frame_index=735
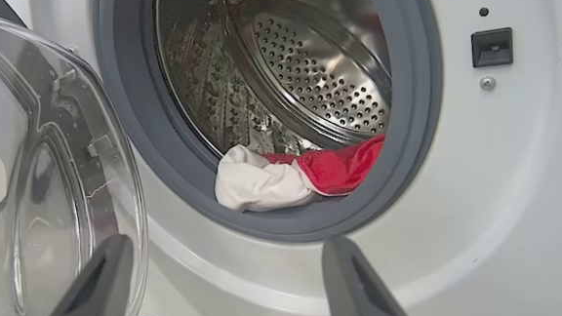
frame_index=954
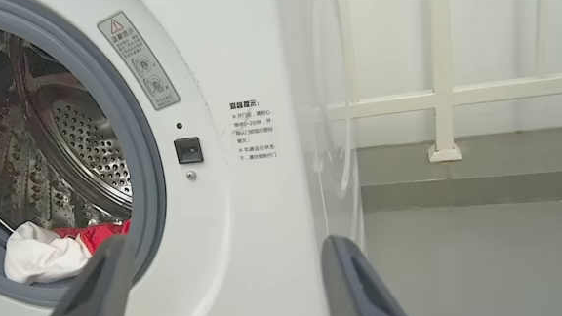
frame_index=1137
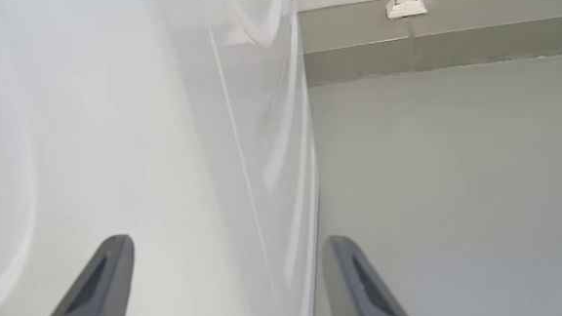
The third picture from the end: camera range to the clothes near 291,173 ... 480 millimeters.
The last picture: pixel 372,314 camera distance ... 79 millimeters.
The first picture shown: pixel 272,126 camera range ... 729 millimeters.
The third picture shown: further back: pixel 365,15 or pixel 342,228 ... Pixel 365,15.
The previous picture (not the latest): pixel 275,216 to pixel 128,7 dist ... 190 millimeters.
